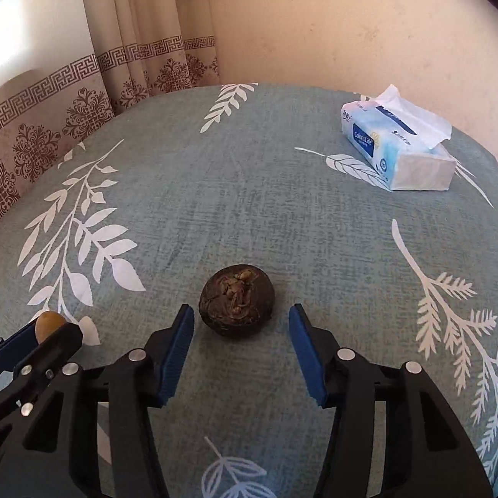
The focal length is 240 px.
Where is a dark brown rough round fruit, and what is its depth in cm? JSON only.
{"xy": [236, 300], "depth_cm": 11.4}
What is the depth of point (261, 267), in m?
0.149
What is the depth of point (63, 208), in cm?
21.3
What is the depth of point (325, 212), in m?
0.171
